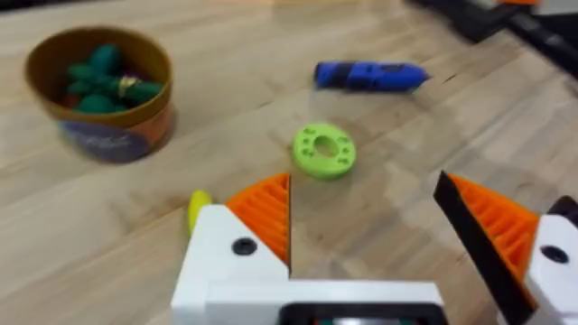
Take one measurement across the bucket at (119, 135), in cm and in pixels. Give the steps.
Physical size ≈ 15.1 cm
Opposite edges: (98, 26), (98, 158)
Apparent size = 158 − 26 = 132 px
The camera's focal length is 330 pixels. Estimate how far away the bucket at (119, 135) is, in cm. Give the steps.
Depth = focal length × physical size ÷ apparent size = 330 × 15.1 ÷ 132 = 37.8 cm
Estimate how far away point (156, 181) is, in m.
0.394
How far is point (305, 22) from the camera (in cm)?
65.3
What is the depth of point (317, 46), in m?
0.615
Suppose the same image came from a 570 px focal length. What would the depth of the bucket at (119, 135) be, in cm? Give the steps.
Depth = focal length × physical size ÷ apparent size = 570 × 15.1 ÷ 132 = 65.2 cm
